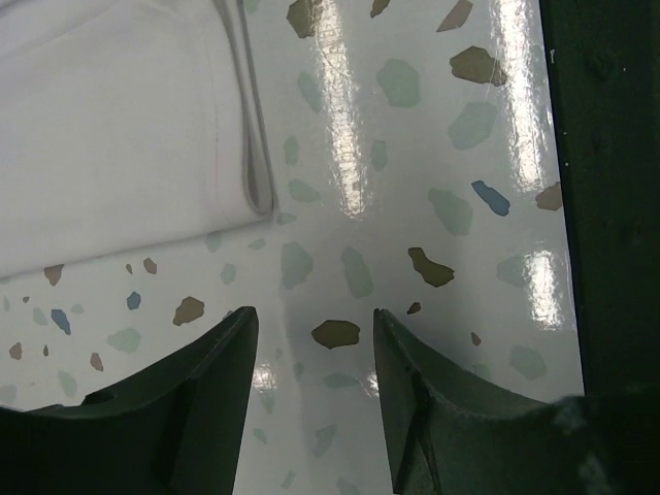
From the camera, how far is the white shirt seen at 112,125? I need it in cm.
18.5
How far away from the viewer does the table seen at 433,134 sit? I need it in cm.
14.7
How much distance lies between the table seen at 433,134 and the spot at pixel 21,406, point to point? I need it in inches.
10.2
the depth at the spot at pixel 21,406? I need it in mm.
222
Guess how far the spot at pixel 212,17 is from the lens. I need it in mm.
165
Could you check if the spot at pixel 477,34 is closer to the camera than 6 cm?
No.
